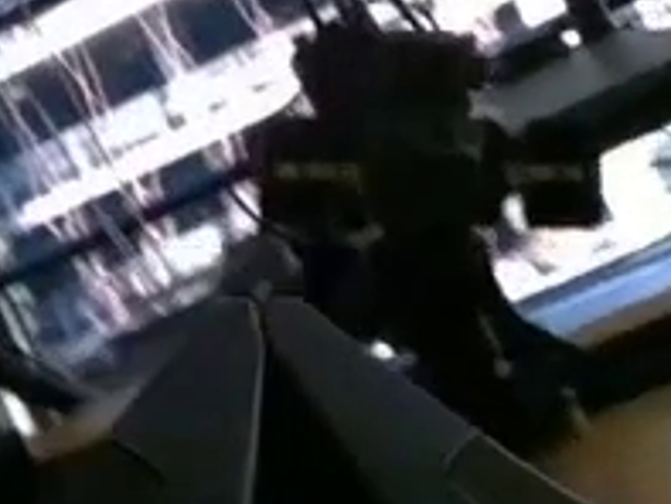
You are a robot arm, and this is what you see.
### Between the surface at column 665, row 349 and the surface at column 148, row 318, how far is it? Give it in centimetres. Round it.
288 cm

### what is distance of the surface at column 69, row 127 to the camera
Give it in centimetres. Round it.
342 cm

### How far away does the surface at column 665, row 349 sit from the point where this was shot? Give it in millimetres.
799 mm

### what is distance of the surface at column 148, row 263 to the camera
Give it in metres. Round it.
3.52 m

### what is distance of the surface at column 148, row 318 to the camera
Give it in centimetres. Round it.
355 cm

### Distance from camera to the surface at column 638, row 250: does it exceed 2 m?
yep

